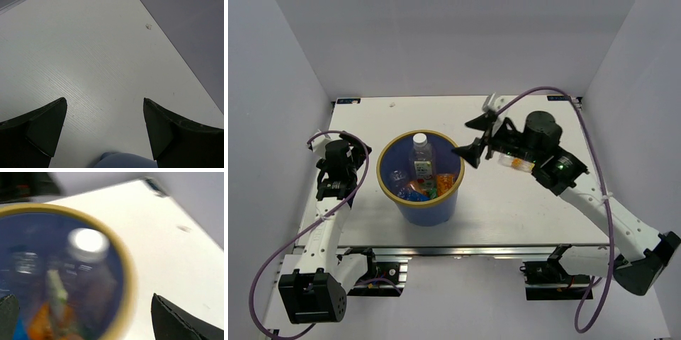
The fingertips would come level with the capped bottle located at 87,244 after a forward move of 12.8 centimetres.
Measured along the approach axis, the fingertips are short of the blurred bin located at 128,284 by 9.0 centimetres.
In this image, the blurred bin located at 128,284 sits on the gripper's right.
